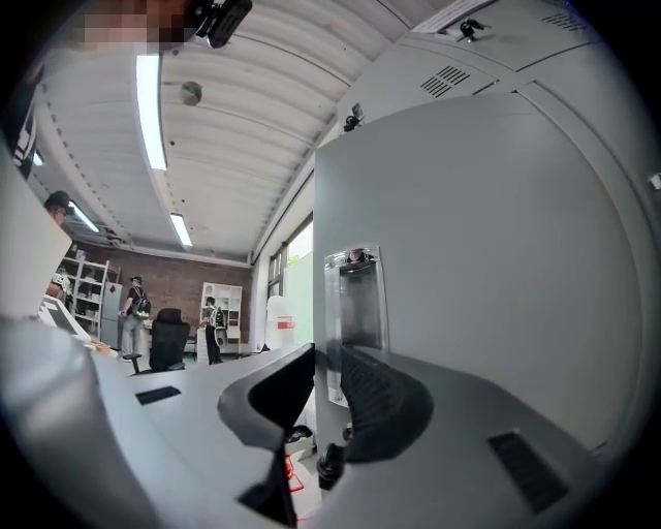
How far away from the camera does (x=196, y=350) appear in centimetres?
260.8

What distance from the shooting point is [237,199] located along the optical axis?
2150mm

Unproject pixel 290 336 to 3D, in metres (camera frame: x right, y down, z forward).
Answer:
(-0.332, 0.590, 1.199)

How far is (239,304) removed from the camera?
3661 mm

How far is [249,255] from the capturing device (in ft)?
13.11

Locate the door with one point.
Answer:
(496, 259)

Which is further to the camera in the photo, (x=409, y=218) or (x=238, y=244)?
(x=238, y=244)

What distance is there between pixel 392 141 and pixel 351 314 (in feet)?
0.49

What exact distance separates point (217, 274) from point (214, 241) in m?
0.90

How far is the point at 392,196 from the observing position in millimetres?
105

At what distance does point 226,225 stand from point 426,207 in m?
3.51

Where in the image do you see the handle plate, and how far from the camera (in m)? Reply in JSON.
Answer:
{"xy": [356, 311], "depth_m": 0.104}

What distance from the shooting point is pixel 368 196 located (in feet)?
0.38

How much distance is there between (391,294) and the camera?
9.5 centimetres

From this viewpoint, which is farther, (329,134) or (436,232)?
(329,134)

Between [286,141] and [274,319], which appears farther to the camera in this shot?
[286,141]

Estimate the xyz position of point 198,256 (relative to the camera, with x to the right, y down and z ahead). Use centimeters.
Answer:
(-344.9, -20.7, 336.3)

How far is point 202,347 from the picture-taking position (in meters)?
2.52

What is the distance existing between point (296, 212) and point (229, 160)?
111.5 centimetres
